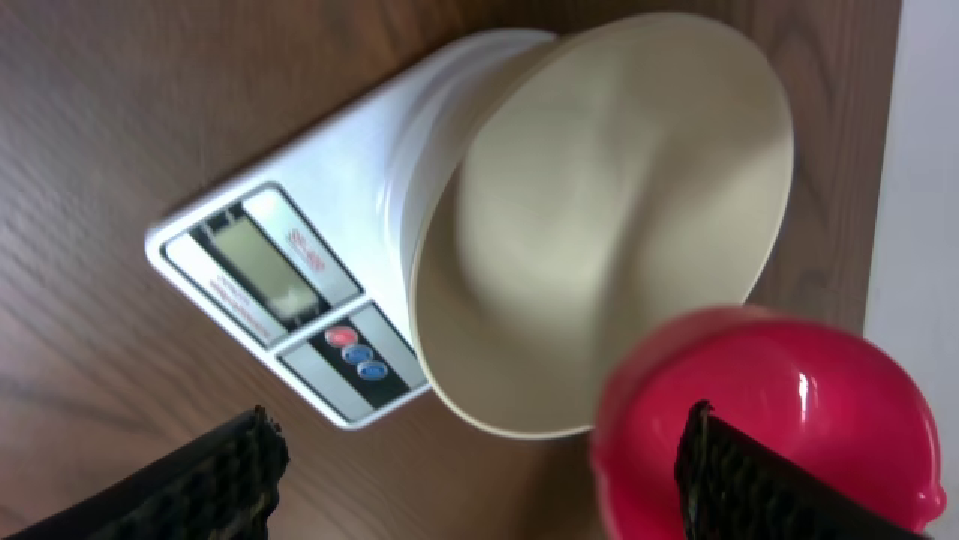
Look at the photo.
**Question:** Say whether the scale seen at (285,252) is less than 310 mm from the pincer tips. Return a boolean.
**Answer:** true

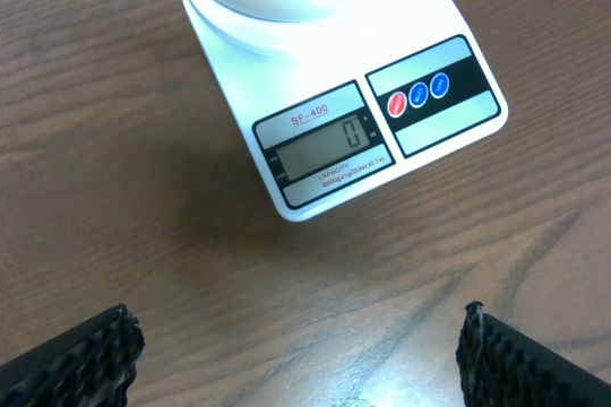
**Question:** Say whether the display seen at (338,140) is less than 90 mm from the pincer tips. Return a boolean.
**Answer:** false

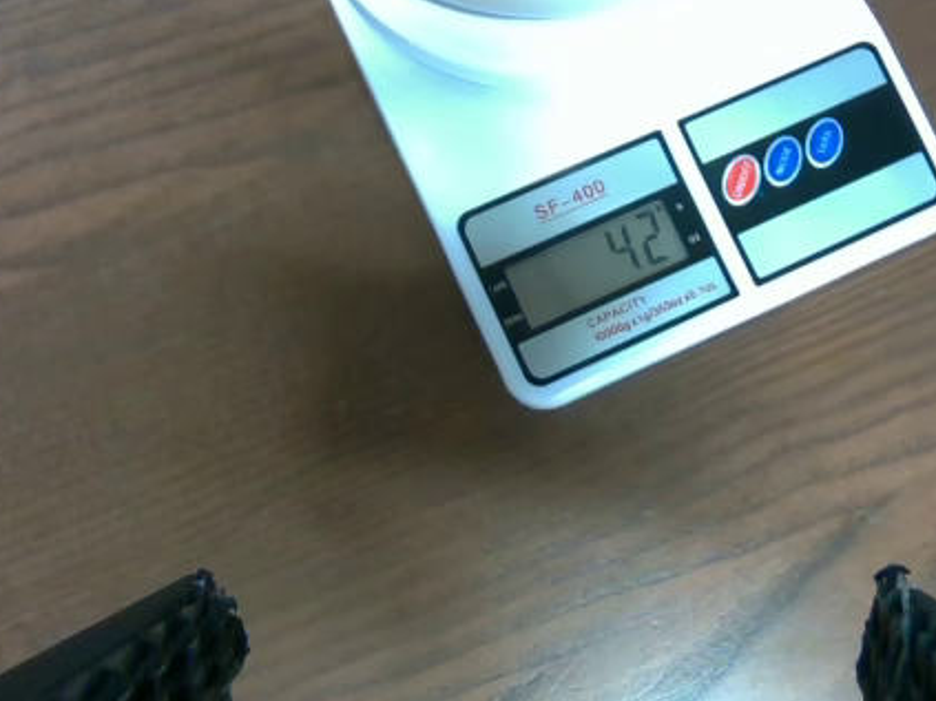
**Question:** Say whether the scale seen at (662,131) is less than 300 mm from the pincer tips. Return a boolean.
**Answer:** true

